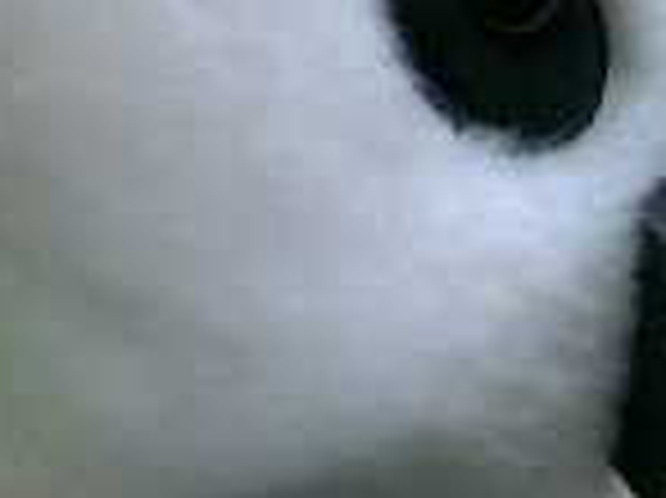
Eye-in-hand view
What's the range from the camera to the panda @ (197, 192)? Answer: Approximately 8.5 cm.
How far off is point (600, 319) from whoever took this picture? Answer: Approximately 8.5 cm.
Point (600, 319) and the panda @ (197, 192): distance? Answer: Approximately 3.5 cm.
I'd like to know the distance between point (500, 2) and point (251, 400). Answer: Approximately 4.2 cm.
